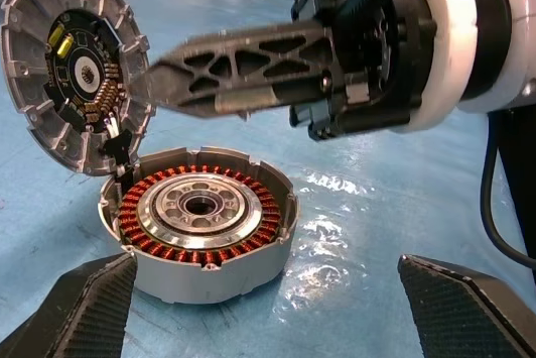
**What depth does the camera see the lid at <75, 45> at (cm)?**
~17 cm.

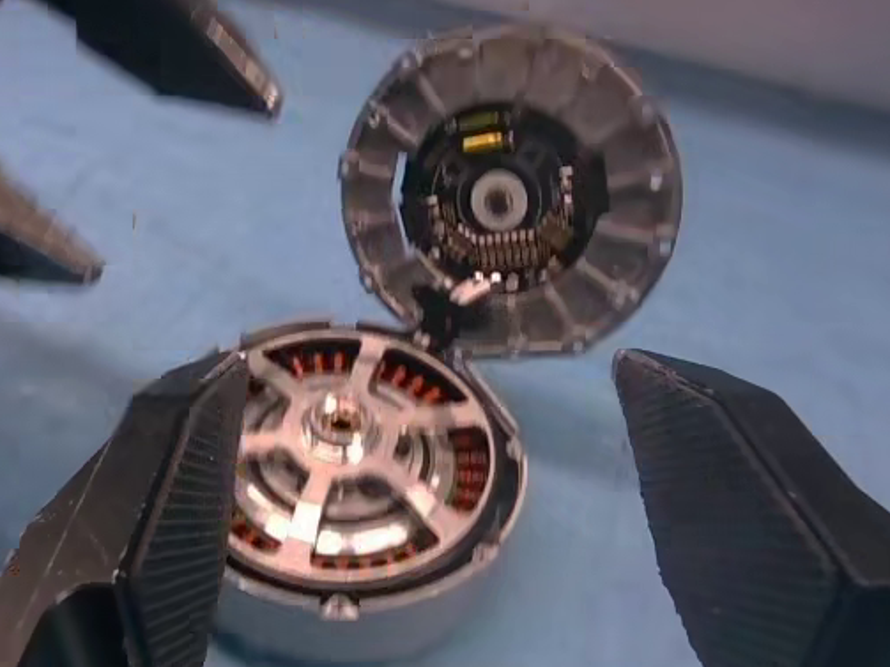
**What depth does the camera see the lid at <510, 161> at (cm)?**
~19 cm.

